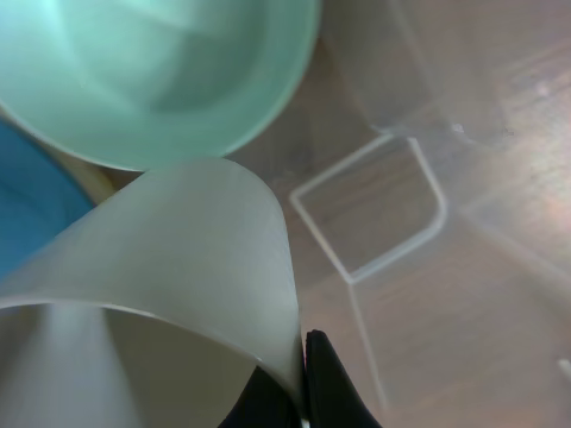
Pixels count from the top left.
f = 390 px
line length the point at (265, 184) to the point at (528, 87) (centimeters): 15.7
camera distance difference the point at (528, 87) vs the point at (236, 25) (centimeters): 3.9
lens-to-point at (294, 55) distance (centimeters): 13.9
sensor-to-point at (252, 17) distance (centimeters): 16.6
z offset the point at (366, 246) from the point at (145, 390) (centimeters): 10.9
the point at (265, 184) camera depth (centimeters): 21.4
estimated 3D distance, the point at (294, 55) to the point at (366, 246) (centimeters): 13.3
